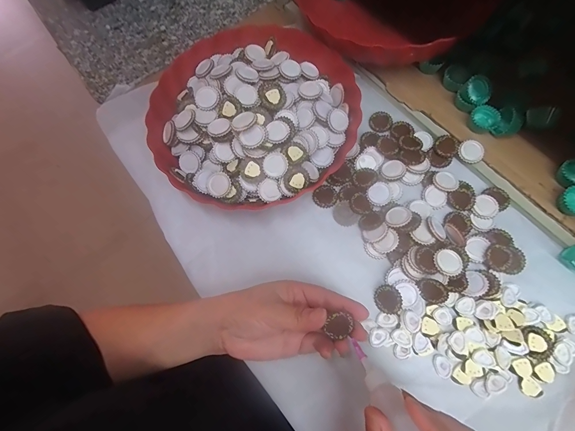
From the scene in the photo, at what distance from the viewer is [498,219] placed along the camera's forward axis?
1.056 feet

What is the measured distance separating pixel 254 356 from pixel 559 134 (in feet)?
1.351

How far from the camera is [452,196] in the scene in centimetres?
33.1

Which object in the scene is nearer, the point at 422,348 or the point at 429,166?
the point at 422,348

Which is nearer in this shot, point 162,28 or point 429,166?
point 429,166

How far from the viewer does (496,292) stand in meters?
0.288

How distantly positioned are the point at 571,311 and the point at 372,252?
19.5 cm

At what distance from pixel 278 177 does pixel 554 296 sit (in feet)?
0.990

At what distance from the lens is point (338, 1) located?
1.383ft

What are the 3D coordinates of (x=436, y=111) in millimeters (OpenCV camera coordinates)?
(184, -129, 366)

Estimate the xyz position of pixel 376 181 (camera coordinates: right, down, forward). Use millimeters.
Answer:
(101, -39, 335)

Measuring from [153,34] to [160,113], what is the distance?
18.1 cm

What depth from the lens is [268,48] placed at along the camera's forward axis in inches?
15.13

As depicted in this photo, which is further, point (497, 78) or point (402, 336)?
point (497, 78)

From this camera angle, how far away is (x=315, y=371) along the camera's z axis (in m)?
0.292

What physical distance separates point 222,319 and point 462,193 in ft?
0.940

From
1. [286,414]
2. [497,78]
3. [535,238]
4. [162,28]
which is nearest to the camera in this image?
[286,414]

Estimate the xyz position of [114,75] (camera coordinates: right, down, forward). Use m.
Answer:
(-0.251, -0.205, 0.435)

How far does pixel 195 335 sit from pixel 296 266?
12.3 cm

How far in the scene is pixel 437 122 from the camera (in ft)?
1.186

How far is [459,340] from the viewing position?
0.279 m

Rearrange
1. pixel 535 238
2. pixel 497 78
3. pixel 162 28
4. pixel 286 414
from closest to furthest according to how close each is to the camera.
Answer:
1. pixel 286 414
2. pixel 535 238
3. pixel 497 78
4. pixel 162 28

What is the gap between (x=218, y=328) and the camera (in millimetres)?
281
